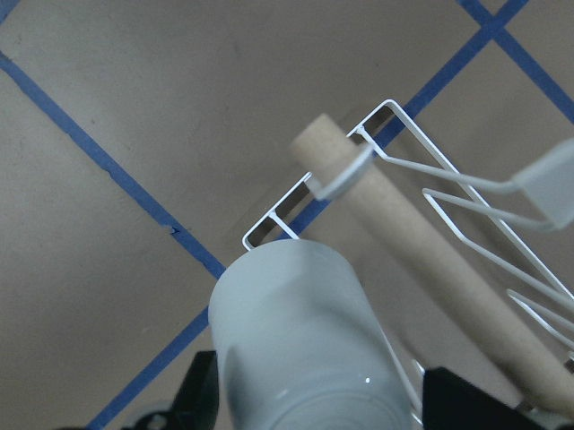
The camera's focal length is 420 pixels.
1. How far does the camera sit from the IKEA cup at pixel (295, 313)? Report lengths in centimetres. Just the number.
14.7
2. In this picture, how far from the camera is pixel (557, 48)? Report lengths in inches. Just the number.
10.4
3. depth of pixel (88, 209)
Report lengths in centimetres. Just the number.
28.2
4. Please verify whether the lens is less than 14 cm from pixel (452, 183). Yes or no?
No.
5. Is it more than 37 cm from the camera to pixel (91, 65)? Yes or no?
No.
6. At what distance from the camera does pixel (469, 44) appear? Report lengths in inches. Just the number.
10.5
